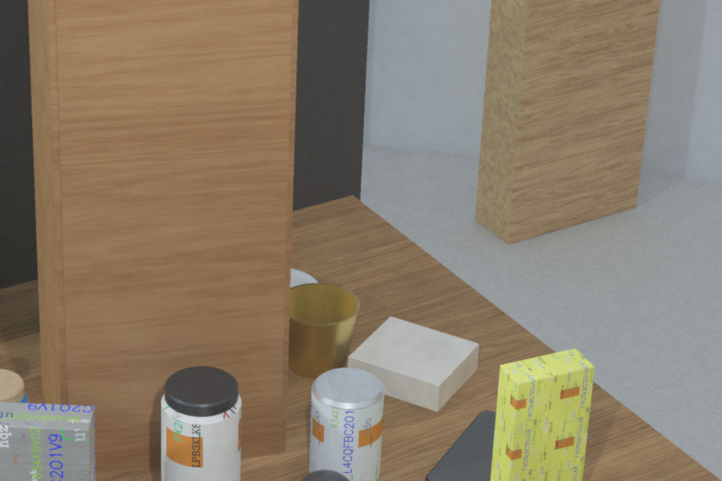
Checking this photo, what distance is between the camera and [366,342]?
244.2 cm

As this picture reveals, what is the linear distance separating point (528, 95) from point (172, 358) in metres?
2.336

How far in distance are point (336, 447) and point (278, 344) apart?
4.74 inches

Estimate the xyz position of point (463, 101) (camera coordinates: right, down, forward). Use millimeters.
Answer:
(229, -312, 4911)

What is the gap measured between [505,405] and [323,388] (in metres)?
0.190

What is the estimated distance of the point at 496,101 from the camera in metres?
4.518

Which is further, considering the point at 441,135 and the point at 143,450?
the point at 441,135

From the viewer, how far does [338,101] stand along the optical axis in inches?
107.66

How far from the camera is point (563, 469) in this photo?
2.213 m

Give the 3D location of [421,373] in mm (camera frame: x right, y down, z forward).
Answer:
(66, 145, 2390)

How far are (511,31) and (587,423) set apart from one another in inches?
90.48

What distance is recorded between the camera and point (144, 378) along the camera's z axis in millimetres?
2219

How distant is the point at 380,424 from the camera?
223.5cm

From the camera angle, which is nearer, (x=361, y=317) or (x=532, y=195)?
(x=361, y=317)

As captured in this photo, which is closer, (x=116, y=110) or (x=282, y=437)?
(x=116, y=110)

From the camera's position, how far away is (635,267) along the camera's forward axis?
4556 millimetres

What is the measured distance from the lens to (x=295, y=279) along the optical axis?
2.587 meters
